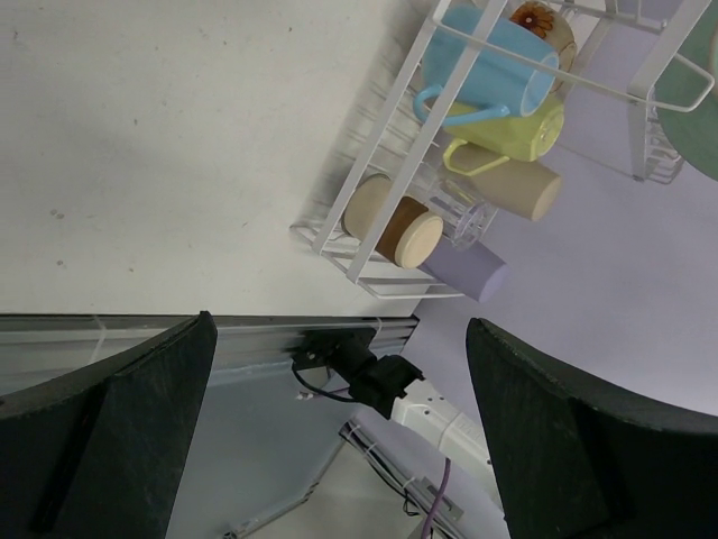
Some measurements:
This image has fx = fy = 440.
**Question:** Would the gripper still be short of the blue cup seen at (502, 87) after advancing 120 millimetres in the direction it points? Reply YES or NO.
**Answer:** YES.

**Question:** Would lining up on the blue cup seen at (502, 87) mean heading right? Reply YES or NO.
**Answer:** YES.

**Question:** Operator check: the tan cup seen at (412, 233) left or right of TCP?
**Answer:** Right.

